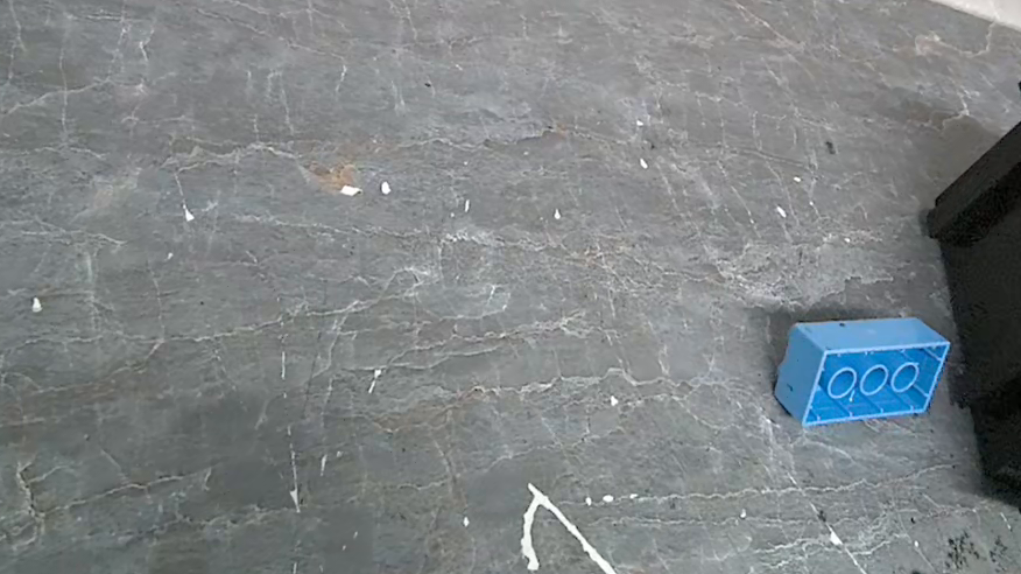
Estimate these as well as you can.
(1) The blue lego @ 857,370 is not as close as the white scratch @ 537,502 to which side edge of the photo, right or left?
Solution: left
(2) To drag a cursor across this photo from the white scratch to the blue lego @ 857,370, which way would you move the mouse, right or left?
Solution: right
